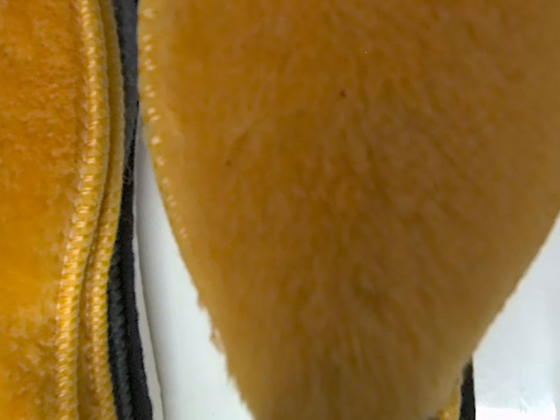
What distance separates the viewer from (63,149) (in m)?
0.141

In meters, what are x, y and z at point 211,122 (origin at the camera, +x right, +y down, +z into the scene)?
(-0.011, -0.014, 0.084)

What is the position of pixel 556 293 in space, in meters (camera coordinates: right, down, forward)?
(0.086, 0.024, 0.139)

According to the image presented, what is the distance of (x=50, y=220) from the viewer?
0.145 meters

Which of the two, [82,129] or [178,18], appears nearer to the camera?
[178,18]

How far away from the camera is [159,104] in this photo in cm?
8.7

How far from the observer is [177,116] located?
86mm

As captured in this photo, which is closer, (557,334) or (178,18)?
(178,18)

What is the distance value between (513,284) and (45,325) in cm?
12.9

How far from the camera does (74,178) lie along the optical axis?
14.2 cm

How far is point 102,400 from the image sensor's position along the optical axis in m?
0.163

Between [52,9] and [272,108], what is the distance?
92 mm

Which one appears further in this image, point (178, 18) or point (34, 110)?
point (34, 110)

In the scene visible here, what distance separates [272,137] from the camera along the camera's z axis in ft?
0.263

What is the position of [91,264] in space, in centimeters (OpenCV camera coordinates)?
(-5.5, 1.5, 15.4)

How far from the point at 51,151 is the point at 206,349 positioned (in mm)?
84

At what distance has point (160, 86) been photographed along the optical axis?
0.087m

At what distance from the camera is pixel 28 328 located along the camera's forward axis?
0.150 metres

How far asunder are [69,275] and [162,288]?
40 mm

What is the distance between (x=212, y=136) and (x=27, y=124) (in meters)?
0.083

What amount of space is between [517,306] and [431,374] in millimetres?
83
